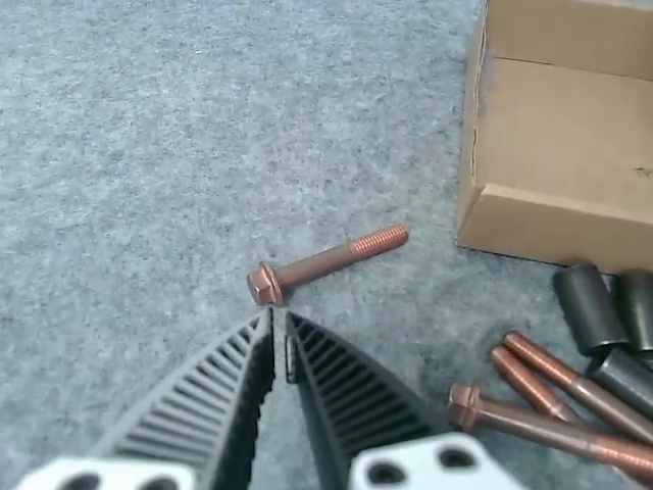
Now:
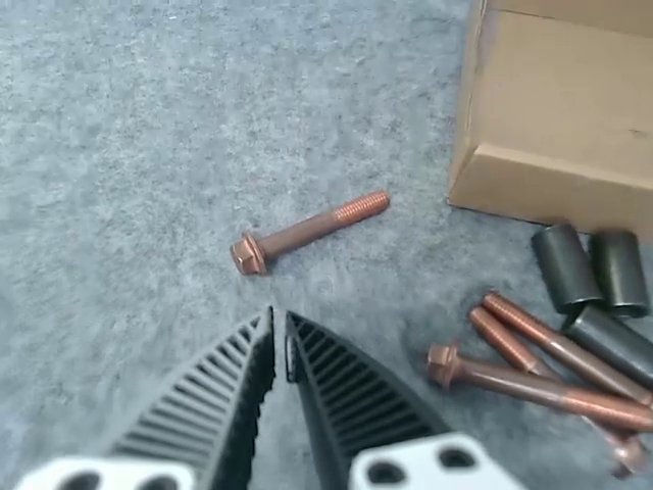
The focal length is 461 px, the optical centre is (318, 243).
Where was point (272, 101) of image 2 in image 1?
[293, 133]
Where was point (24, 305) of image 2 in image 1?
[36, 328]
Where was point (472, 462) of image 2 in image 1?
on the gripper
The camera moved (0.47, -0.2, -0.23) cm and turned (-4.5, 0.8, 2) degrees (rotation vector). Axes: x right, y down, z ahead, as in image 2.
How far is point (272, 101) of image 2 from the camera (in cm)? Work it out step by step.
In image 1: (293, 133)
Lens distortion: small
Corrected for the turn = (293, 133) rotated by (4.5, -0.8, -2) degrees = (281, 95)
Shift in x = 281 - 272 = 9 px, too small to triangulate
Estimated depth: about 23.0 cm
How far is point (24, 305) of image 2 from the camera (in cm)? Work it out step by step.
In image 1: (36, 328)
Lens distortion: small
Corrected for the turn = (36, 328) rotated by (4.5, -0.8, -2) degrees = (33, 301)
Shift in x = 33 - 24 = 9 px, too small to triangulate
Estimated depth: about 18.2 cm
